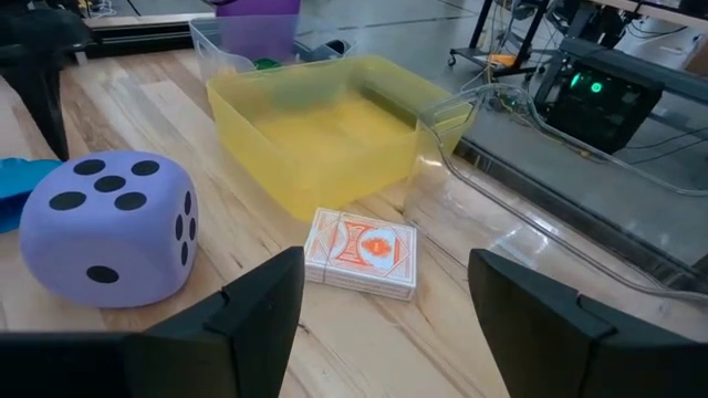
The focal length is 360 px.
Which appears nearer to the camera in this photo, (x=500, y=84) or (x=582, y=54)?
(x=582, y=54)

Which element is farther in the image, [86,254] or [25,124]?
[25,124]

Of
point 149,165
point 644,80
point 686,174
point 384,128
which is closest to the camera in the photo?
point 149,165

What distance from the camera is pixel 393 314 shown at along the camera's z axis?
273 millimetres

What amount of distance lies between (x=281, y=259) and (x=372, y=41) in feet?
12.567

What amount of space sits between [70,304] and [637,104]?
286.2 cm

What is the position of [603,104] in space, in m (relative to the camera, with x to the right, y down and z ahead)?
(1.637, -0.626, 2.353)

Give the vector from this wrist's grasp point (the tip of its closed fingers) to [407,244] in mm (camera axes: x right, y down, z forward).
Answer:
(34, 19, 195)

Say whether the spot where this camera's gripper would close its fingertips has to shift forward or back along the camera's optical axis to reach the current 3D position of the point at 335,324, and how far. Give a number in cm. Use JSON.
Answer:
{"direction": "forward", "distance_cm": 15.0}

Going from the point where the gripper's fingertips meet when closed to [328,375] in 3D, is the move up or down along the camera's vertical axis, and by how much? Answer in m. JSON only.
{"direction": "down", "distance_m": 0.094}

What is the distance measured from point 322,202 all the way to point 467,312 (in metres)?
0.152

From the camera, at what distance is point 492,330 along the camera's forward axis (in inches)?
3.58

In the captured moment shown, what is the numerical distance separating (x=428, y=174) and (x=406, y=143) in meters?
0.081

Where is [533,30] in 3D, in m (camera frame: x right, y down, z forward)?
(1.498, -1.416, 2.994)

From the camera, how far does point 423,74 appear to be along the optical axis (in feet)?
10.189

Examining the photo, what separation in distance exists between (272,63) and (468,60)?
10.402ft

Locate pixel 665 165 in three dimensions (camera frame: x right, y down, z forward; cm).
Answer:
(208.9, -23.1, 240.3)

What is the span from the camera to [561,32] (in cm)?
273.9

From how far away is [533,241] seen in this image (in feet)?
1.187

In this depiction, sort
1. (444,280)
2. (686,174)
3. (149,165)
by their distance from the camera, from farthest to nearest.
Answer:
(686,174) > (444,280) > (149,165)

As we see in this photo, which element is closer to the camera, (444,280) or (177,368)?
(177,368)

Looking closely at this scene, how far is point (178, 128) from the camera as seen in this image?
41.6 cm

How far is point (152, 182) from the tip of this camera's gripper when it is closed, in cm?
18.4

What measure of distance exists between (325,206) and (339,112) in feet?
0.698

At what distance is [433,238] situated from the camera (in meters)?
0.342

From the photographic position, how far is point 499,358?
8.9 centimetres

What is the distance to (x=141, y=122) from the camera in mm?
414
